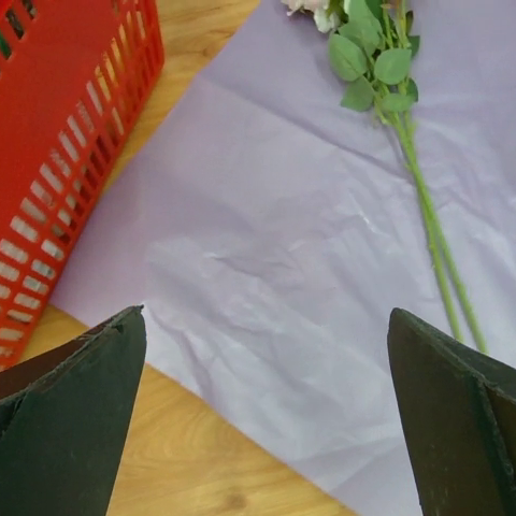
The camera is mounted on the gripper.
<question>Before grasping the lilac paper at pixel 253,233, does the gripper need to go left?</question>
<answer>yes</answer>
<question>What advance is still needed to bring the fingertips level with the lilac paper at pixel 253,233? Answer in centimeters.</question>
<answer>about 20.4cm</answer>
